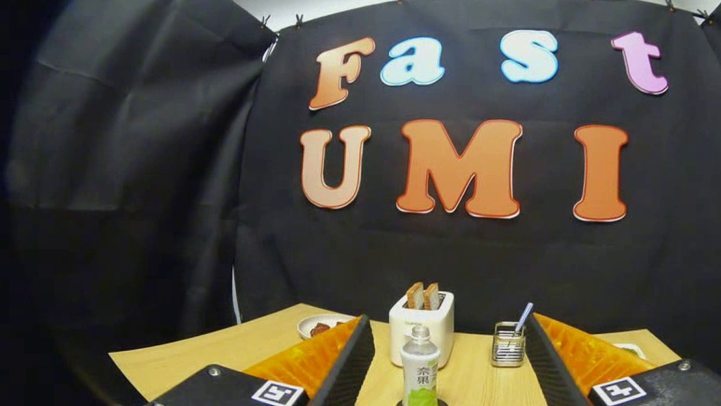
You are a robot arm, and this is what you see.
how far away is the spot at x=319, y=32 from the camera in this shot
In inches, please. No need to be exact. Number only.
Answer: 48
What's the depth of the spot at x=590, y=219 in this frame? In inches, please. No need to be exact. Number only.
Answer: 24
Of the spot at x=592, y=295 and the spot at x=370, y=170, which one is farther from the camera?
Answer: spot at x=370, y=170
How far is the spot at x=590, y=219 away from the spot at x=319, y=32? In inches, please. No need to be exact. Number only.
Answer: 55
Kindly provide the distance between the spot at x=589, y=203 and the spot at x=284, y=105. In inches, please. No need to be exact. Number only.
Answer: 46
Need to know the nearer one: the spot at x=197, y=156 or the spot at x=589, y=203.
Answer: spot at x=589, y=203
